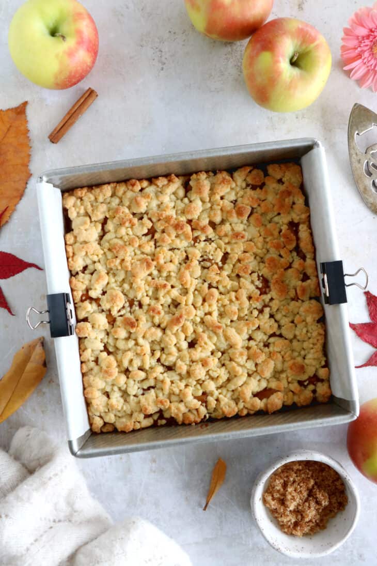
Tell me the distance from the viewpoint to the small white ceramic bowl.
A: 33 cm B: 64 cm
B
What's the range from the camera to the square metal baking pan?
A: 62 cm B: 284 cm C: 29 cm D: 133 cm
A
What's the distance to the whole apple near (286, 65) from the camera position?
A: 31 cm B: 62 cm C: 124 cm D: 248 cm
B
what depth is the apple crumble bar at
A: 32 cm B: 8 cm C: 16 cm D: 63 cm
D
